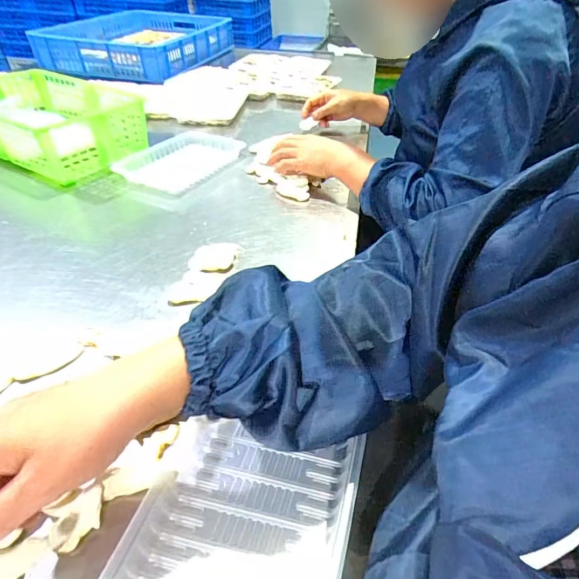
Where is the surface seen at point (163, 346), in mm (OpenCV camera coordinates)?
(-78, 36, 280)

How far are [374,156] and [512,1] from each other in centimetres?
49.8

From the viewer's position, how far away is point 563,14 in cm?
47.8

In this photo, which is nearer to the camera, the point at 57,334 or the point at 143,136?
the point at 57,334

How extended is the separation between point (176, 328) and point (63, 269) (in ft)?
0.637

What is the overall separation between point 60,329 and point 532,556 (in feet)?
1.533

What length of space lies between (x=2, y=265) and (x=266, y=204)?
1.160 feet

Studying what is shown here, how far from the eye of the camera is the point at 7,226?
2.115ft

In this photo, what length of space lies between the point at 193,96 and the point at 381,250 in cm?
96.2

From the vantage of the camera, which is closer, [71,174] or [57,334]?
[57,334]

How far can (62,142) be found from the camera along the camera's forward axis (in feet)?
2.273

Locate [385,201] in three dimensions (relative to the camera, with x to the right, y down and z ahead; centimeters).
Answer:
(15.3, -13.8, 61.1)

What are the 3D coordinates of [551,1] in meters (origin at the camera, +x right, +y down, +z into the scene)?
(0.352, -0.387, 0.480)

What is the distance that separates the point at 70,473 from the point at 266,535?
5.62 inches

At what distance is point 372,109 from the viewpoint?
0.881 m

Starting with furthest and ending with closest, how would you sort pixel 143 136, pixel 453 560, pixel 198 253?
pixel 143 136, pixel 198 253, pixel 453 560

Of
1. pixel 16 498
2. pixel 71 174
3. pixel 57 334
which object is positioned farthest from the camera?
pixel 71 174

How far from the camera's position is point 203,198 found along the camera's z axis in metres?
0.689

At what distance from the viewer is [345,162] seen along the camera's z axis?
64.7 cm

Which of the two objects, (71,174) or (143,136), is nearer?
(71,174)

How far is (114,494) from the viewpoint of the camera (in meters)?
0.339

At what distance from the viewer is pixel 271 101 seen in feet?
3.514

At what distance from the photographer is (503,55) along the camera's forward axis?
481 millimetres
